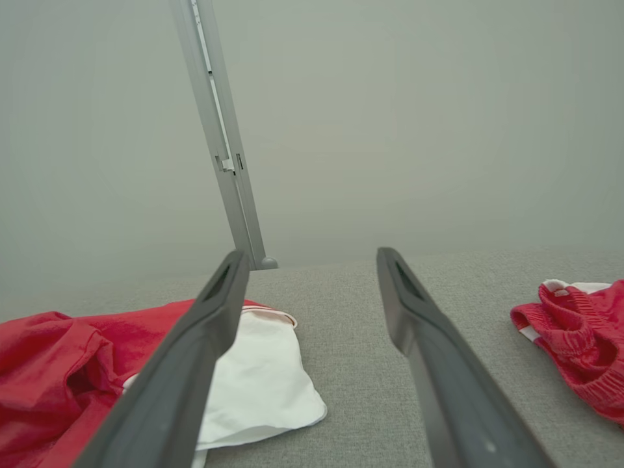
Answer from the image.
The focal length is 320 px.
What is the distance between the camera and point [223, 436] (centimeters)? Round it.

I'd say 21 cm.

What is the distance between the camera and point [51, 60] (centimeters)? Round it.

I'd say 65 cm.

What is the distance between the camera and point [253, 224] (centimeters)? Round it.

I'd say 77 cm.

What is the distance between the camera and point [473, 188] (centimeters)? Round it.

I'd say 69 cm.

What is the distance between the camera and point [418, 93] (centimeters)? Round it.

I'd say 63 cm.

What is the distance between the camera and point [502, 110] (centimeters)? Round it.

I'd say 63 cm.

